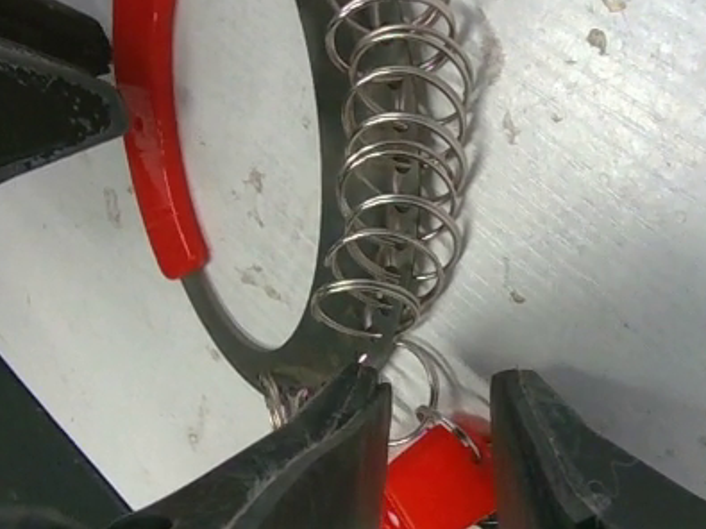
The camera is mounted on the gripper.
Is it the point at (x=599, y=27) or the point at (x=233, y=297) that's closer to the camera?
The point at (x=599, y=27).
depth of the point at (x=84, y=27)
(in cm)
Around 20.1 cm.
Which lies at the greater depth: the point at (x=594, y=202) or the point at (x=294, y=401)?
The point at (x=294, y=401).
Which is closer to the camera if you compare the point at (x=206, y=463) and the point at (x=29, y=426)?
The point at (x=206, y=463).
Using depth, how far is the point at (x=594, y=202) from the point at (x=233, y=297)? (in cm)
Around 10.6 cm.
